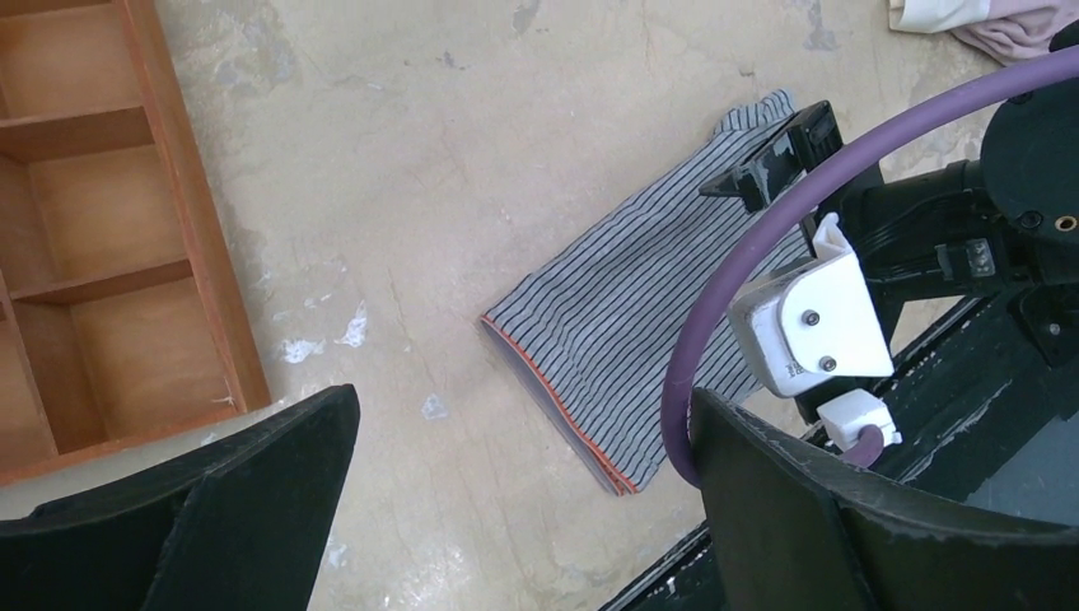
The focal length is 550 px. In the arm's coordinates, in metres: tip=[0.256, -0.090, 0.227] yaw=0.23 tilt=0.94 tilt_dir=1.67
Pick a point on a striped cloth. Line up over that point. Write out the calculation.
Striped cloth: at (585, 323)
Where the gripper would land: (474, 375)
Error right in the image ≈ 0.076 m
Error up in the image ≈ 0.036 m
Image right, in the arm's axes = (cos(yaw), sin(yaw)) = (cos(0.23), sin(0.23)) = (0.974, 0.228)
Image up, in the arm's axes = (-sin(yaw), cos(yaw)) = (-0.228, 0.974)
Move = error right * image right + error up * image up = 0.076 * (0.974, 0.228) + 0.036 * (-0.228, 0.974) = (0.066, 0.052) m
Goal = tip + move = (0.256, -0.090) + (0.066, 0.052) = (0.322, -0.038) m
Length of the move = sqrt(0.066^2 + 0.052^2) = 0.084 m
Lined up before moving (within 0.02 m)? 0.084 >= 0.02, so no
